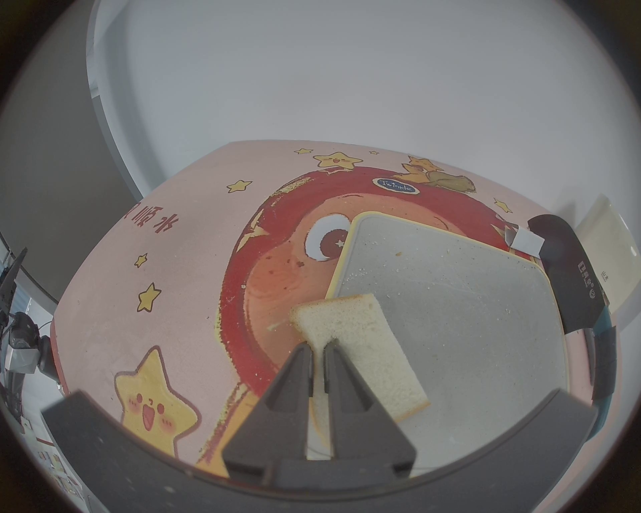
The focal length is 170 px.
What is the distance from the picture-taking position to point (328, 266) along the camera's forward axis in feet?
0.441

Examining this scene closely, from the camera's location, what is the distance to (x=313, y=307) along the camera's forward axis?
0.304 feet

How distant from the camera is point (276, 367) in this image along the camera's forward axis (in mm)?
90

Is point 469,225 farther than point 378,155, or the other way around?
point 378,155

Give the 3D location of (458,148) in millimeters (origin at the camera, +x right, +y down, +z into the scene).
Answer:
(295, -229, 269)

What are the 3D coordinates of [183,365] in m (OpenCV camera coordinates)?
(-0.090, 0.072, 0.085)

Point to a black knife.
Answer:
[568, 274]

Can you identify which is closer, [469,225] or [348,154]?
[469,225]

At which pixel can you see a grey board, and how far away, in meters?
(453, 293), 0.113 meters

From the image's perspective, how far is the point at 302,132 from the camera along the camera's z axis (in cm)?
34.9

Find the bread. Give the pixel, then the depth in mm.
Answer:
(365,350), 85 mm

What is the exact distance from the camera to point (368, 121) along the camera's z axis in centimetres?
29.6

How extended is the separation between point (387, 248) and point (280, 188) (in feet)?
0.505

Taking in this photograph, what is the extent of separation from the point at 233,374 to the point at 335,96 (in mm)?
448

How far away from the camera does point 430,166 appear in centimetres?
28.2

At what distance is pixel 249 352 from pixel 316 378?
4.6cm

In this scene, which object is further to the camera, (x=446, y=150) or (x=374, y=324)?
(x=446, y=150)

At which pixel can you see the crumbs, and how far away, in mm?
(398, 271), 128 mm

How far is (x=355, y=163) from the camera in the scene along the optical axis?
26.6cm

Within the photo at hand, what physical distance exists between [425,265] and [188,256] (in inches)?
8.48

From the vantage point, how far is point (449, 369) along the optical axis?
0.080 m
